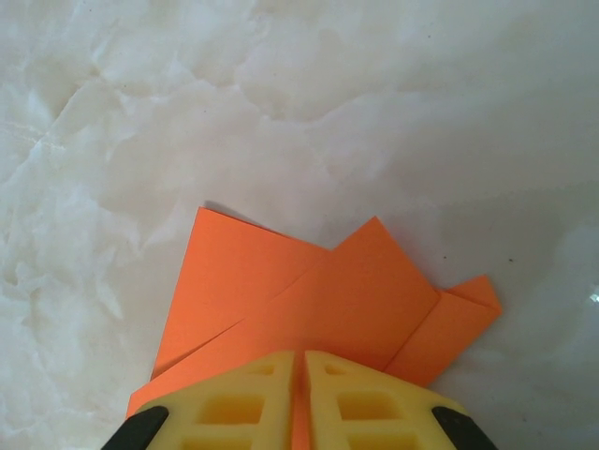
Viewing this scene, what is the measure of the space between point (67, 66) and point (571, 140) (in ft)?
0.568

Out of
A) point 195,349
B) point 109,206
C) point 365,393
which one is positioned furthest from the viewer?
point 109,206

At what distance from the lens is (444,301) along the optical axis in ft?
0.262

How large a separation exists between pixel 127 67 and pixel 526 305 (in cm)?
14.3

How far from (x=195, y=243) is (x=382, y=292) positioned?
0.058 metres

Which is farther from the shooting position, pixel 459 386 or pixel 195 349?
pixel 195 349

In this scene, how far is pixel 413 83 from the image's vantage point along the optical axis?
8.8cm

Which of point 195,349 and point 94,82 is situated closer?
point 195,349

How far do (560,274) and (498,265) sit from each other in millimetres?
11

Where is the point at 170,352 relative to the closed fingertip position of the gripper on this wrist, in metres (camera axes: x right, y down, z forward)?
(-0.040, 0.003, 0.019)

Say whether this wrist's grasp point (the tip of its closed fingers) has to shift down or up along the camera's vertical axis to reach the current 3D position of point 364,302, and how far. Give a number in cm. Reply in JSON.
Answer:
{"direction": "up", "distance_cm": 1.8}

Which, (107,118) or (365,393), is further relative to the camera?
(107,118)

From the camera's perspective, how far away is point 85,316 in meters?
0.134

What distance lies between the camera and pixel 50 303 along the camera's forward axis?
0.143 m

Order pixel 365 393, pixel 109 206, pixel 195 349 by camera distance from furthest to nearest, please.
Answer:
pixel 109 206, pixel 195 349, pixel 365 393

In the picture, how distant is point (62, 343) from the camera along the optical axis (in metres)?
0.139

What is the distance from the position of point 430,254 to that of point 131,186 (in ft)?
0.330

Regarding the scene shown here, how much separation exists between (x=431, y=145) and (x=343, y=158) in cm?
2.1

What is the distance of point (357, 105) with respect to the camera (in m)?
0.093

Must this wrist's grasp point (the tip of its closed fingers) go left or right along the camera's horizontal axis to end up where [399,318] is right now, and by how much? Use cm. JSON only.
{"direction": "right", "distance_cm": 2.2}

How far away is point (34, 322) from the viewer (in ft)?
0.483

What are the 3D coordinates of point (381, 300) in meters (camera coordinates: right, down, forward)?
(0.019, 0.016, 0.085)

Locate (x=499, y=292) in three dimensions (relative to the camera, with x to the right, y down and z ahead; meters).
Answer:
(0.042, 0.013, 0.077)

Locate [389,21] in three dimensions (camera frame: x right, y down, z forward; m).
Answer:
(0.022, -0.052, 0.091)

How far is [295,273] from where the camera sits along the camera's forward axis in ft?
0.312

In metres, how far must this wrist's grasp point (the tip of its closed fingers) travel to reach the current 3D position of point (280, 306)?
0.017

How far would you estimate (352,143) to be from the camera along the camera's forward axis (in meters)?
0.093
